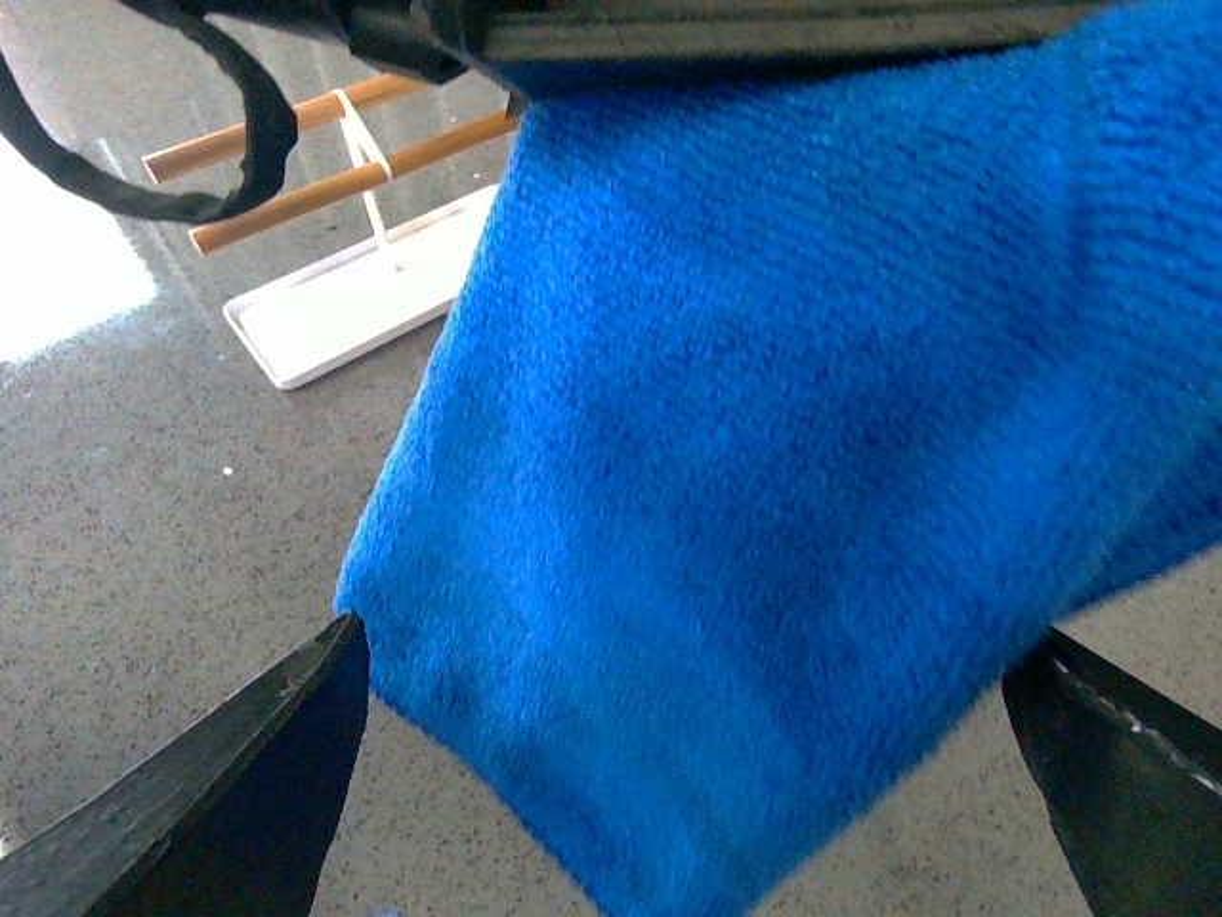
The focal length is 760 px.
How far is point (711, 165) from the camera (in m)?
0.08
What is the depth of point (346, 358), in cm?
51.4
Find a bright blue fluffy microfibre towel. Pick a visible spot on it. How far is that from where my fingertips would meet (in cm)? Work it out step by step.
Where the fingertips would meet: pixel (671, 638), depth ≈ 10.0 cm
Bright blue fluffy microfibre towel: pixel (821, 390), depth ≈ 7.8 cm
Forward = object depth - fingertip depth = 7.8 - 10.0 = -2.2 cm
Right of the fingertips ≈ 1.4 cm
Down from the fingertips ≈ -3.0 cm
Distance = sqrt(forward^2 + right^2 + down^2) = sqrt((-2.2)^2 + 1.4^2 + (-3.0)^2) = 4.0 cm
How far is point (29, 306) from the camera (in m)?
0.58
